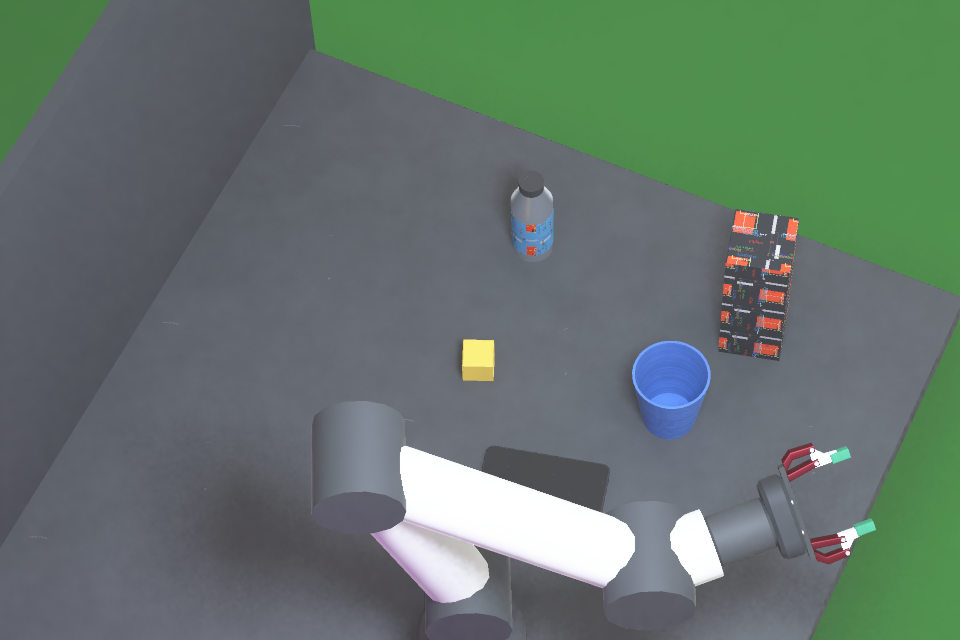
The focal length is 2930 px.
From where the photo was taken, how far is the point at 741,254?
332.2 cm

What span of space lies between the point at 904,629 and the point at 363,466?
5.197 ft

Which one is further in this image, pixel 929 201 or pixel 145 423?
pixel 929 201

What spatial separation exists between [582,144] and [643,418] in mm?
1338

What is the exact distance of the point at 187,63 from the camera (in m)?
3.37

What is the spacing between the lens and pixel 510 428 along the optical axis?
135.72 inches

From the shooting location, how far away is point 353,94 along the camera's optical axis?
3697mm

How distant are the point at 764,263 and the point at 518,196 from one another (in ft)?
1.08

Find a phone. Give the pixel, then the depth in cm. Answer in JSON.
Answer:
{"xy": [551, 475], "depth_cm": 340.5}

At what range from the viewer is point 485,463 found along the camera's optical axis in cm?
341.5

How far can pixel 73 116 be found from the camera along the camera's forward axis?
10.248ft

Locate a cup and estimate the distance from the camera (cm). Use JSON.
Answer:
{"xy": [670, 387], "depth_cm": 345.2}

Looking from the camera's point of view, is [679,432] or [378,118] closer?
[679,432]

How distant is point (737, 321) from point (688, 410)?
0.443 ft

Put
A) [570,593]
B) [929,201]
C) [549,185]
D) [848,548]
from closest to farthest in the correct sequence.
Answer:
[848,548] → [570,593] → [549,185] → [929,201]

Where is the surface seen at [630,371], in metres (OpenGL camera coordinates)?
(0.179, -0.061, -3.482)

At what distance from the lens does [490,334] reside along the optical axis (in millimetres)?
3513

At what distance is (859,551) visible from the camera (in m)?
4.32

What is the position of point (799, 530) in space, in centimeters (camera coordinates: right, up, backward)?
(32.5, -21.4, -298.2)
